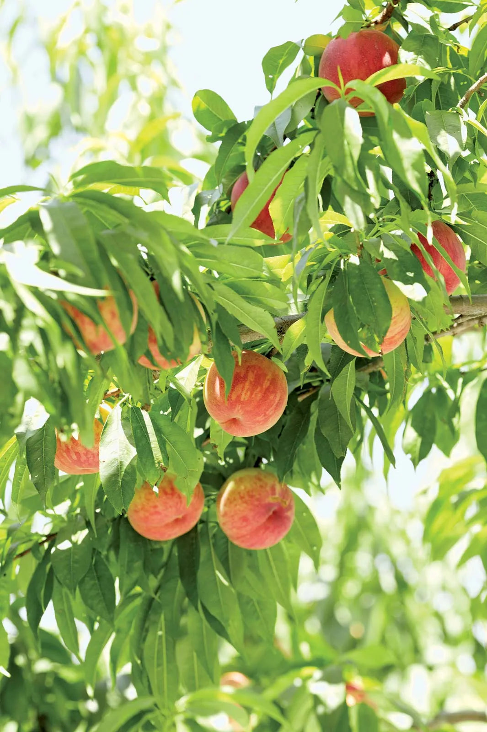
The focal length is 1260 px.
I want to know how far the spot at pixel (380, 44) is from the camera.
110.4 centimetres

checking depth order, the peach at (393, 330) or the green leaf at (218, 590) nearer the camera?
The peach

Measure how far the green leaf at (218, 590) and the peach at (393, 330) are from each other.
40.2 centimetres

